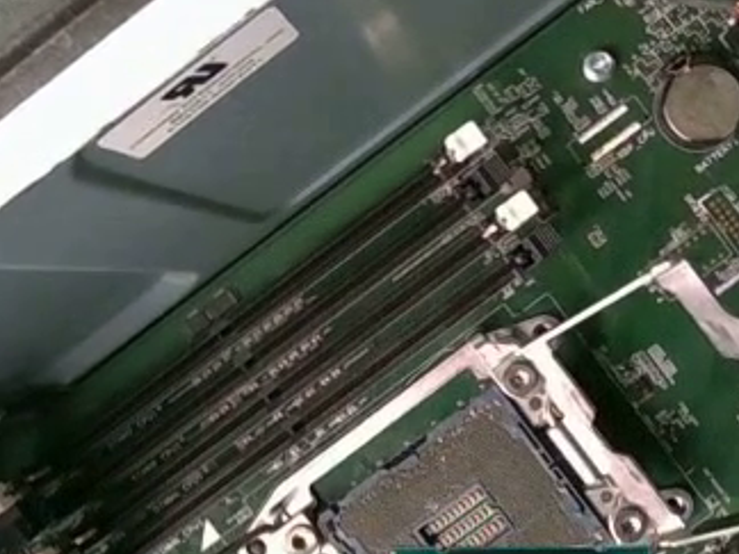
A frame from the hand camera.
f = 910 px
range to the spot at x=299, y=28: 13.2 centimeters
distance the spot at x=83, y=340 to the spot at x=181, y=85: 13.1 centimeters
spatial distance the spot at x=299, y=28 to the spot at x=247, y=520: 14.8 centimeters
